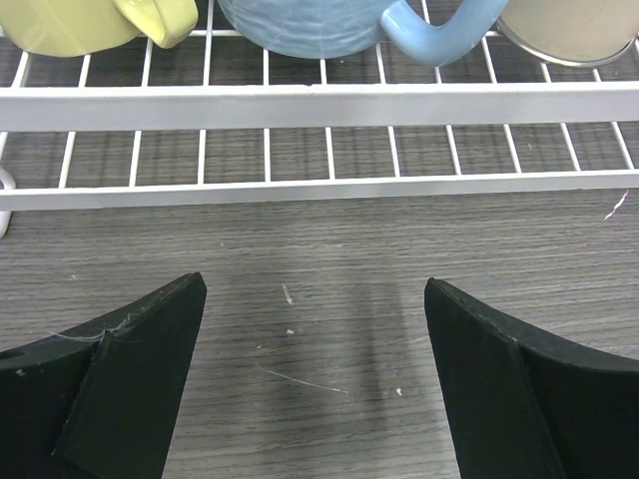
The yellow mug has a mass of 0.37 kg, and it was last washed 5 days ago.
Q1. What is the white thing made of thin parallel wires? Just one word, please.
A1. Rack

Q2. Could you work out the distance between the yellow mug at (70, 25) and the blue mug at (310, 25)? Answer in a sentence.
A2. The Euclidean distance from the yellow mug at (70, 25) to the blue mug at (310, 25) measures 9.7 centimeters.

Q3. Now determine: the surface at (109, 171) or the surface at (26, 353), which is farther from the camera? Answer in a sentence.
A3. Seen from the camera, of the surface at (109, 171) and the surface at (26, 353) the further one is the surface at (109, 171).

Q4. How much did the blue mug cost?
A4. I can't tell its price from the photo.

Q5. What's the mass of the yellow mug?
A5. The yellow mug has a mass of 0.37 kg.

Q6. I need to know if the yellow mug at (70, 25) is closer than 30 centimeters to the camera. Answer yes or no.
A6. yes

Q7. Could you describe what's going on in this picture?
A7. A white wire rack stands on a grey wood-grain surface, holding a yellow mug, a blue mug and a beige round item with a shiny rim. Two dark gripper fingers reach in from the lower corners, with bare, lightly scratched surface between them.

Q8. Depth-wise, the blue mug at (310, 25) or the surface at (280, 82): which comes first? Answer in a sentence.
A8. Weighing the blue mug at (310, 25) against the surface at (280, 82) for camera distance, the nearer is the blue mug at (310, 25).

